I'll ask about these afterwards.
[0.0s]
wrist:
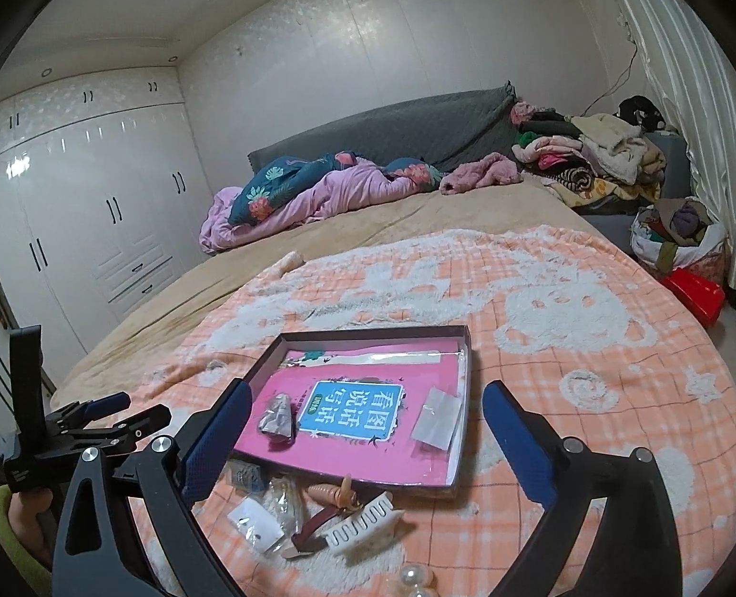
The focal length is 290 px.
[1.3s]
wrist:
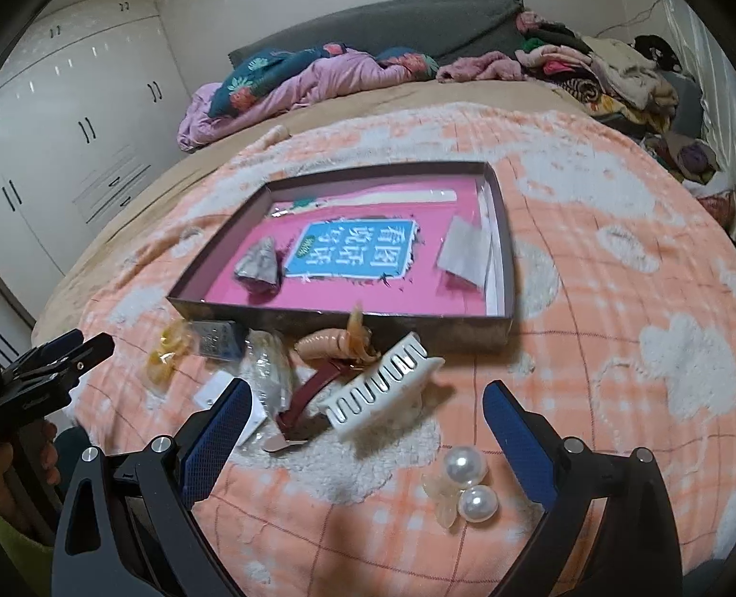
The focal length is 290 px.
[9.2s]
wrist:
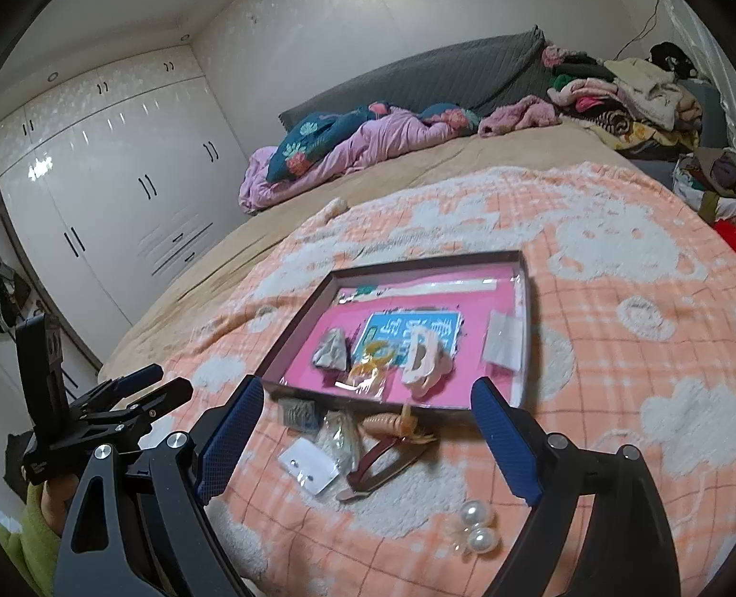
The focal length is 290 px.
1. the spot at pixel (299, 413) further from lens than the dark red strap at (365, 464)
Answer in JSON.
{"result": true}
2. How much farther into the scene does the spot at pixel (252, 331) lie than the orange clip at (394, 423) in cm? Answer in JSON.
{"result_cm": 29}
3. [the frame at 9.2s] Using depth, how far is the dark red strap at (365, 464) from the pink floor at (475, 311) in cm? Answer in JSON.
{"result_cm": 21}
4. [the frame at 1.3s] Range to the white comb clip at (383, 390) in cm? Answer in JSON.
{"result_cm": 15}
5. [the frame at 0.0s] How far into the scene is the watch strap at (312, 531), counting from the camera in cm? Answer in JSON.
{"result_cm": 19}
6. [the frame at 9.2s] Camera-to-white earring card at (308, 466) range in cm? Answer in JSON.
{"result_cm": 25}
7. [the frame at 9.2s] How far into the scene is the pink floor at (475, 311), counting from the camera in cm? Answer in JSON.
{"result_cm": 33}
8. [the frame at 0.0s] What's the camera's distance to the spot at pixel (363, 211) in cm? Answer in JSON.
{"result_cm": 147}
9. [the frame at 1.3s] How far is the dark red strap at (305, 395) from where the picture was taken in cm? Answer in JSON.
{"result_cm": 17}
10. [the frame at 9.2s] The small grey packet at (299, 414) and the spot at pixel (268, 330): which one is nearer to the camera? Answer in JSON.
{"result": "small grey packet at (299, 414)"}
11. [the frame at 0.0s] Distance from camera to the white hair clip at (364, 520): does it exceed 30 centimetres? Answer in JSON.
{"result": false}
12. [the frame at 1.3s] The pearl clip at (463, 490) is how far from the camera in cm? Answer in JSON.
{"result_cm": 11}
